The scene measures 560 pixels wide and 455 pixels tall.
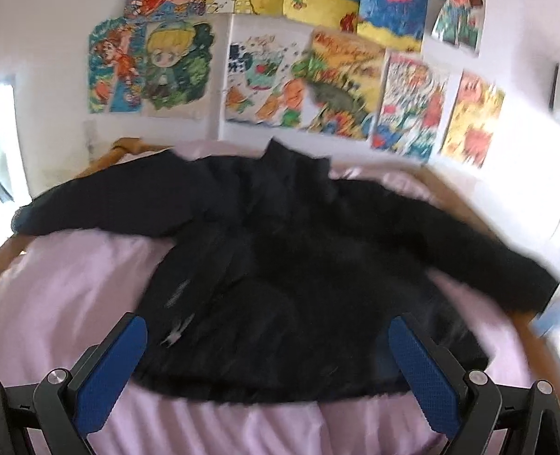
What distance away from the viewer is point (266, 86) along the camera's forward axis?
0.877 metres

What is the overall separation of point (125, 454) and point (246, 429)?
0.128 metres

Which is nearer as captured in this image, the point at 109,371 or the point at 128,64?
the point at 109,371

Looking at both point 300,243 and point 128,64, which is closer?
point 300,243

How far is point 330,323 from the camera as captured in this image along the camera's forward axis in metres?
0.315

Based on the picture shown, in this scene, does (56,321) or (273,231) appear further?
(273,231)

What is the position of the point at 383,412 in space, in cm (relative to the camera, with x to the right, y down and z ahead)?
(12.4, 21.5, 26.8)

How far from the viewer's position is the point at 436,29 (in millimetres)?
738

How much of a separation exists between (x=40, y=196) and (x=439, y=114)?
1249mm

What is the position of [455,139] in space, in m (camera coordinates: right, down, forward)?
(0.716, -0.353, 0.962)

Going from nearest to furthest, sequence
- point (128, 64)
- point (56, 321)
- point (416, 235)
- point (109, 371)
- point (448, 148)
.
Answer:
1. point (109, 371)
2. point (56, 321)
3. point (416, 235)
4. point (128, 64)
5. point (448, 148)

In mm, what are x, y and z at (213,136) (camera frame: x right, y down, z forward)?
(-232, -323, 963)

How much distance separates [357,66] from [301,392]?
0.955m

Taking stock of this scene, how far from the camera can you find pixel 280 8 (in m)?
0.716

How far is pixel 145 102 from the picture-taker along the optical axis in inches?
34.65

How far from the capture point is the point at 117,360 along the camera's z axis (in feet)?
0.256

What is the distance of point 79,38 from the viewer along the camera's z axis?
71.6 cm

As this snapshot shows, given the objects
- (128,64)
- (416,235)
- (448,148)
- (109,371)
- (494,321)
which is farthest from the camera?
(448,148)

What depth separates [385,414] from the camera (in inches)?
10.49

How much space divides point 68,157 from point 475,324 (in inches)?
57.91

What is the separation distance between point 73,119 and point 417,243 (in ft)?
4.222

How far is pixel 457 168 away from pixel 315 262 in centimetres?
93.5

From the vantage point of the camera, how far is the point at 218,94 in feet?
2.902
